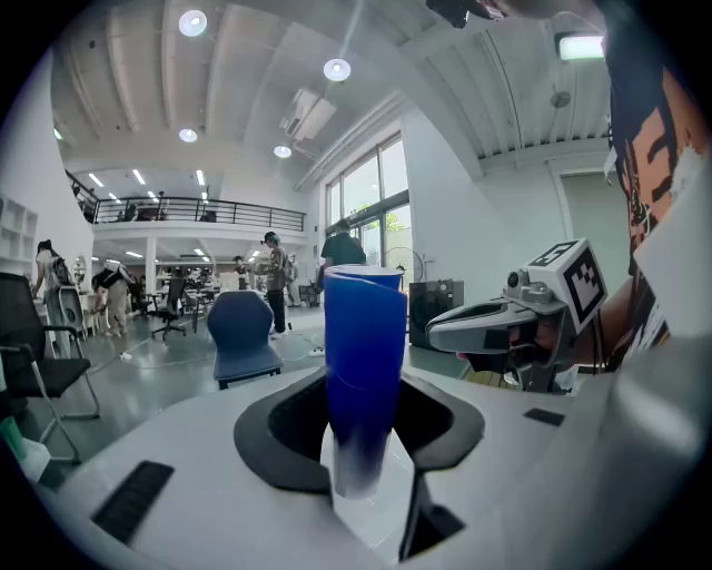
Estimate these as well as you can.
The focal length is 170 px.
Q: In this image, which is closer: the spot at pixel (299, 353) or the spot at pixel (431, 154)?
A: the spot at pixel (299, 353)
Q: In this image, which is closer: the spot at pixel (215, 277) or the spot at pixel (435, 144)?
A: the spot at pixel (435, 144)
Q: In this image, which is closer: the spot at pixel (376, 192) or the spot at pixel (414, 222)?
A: the spot at pixel (414, 222)
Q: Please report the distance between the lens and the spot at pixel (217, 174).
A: 404 cm
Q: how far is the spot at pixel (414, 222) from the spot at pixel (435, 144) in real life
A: 157 cm
